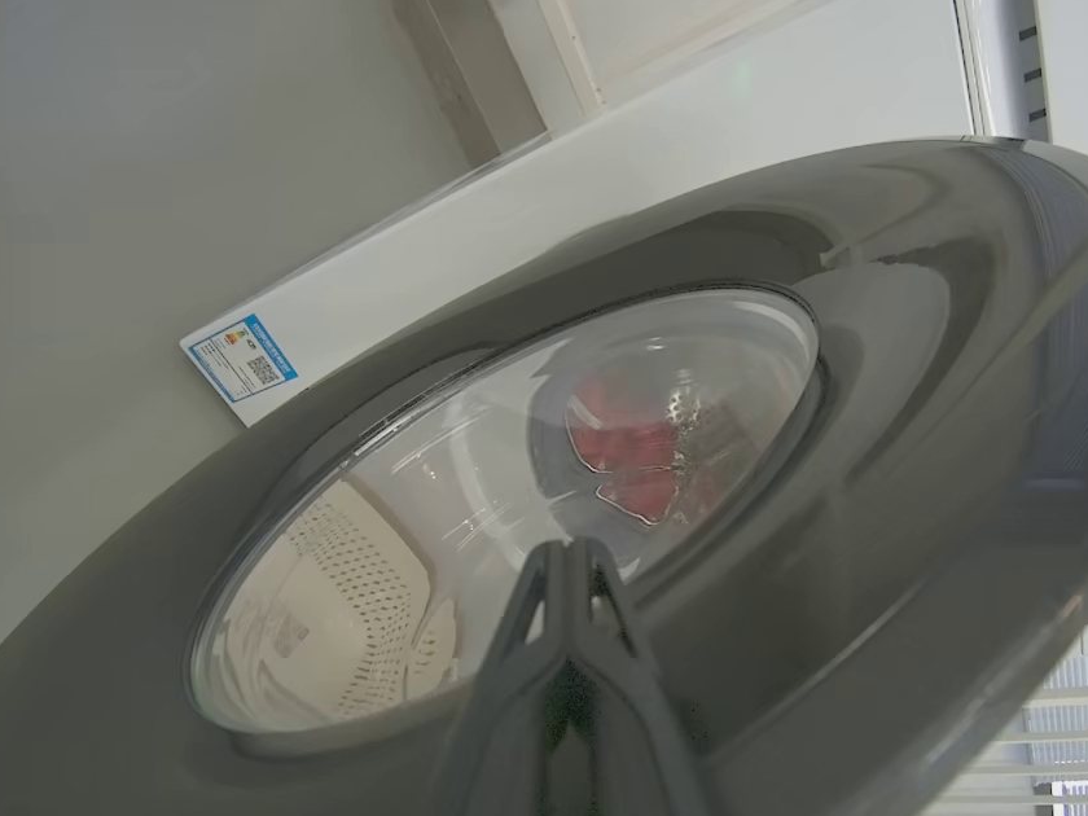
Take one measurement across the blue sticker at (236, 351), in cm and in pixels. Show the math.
Real span: about 6.7 cm
Endpoints: (224, 327), (257, 393)
Span in the image = sqrt((257 - 224)^2 + (393 - 327)^2) = 74 px
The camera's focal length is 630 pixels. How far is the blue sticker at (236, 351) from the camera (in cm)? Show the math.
Depth = focal length * real span / span in the image = 630 * 6.7 / 74 = 57.0 cm
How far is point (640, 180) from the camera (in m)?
0.40
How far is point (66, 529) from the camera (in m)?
0.50
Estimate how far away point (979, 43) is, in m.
0.31
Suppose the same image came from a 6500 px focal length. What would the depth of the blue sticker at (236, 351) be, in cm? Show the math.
Depth = focal length * real span / span in the image = 6500 * 6.7 / 74 = 588.5 cm
